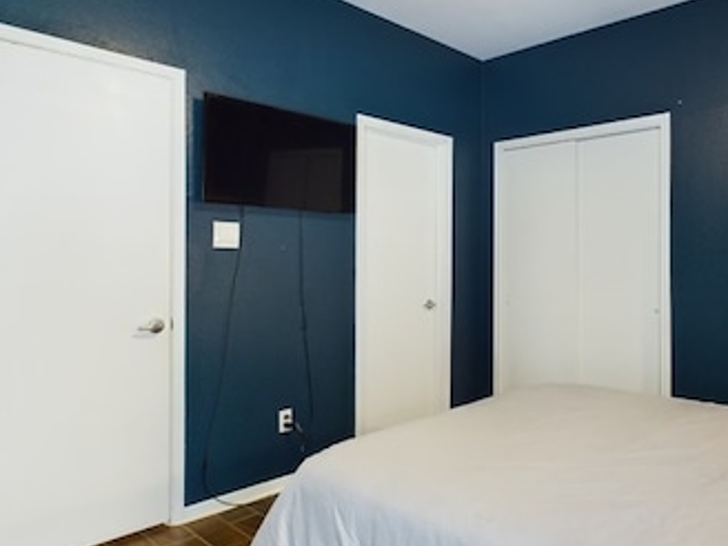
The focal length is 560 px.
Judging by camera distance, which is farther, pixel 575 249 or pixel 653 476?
pixel 575 249

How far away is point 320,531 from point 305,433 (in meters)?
1.55

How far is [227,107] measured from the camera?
2764mm

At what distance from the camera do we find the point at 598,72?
130 inches

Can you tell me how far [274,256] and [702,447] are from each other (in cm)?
214

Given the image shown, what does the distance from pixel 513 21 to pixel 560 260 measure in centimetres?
154

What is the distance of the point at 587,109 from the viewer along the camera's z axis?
11.0ft

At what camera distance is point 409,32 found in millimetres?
3593

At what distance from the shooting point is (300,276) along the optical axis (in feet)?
10.3

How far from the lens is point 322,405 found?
326 centimetres

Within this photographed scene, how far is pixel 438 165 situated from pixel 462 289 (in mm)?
883

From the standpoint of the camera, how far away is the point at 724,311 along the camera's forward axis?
2.74 metres

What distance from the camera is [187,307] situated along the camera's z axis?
2.77 m

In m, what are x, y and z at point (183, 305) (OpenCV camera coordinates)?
(-0.77, 0.14, 2.74)

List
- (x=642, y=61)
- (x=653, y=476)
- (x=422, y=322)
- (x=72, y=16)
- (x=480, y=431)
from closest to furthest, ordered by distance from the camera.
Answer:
(x=653, y=476) → (x=480, y=431) → (x=72, y=16) → (x=642, y=61) → (x=422, y=322)

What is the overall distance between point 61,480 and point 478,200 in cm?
283

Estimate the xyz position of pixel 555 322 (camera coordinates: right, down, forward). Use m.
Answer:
(1.29, 0.33, 3.55)

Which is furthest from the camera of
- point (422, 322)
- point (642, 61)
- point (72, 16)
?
point (422, 322)

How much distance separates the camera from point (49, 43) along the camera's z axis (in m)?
2.41

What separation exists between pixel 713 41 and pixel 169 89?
110 inches

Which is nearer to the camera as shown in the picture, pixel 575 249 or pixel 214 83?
pixel 214 83

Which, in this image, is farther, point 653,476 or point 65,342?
point 65,342

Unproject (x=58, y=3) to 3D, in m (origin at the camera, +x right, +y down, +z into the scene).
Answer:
(-1.15, -1.07, 2.44)
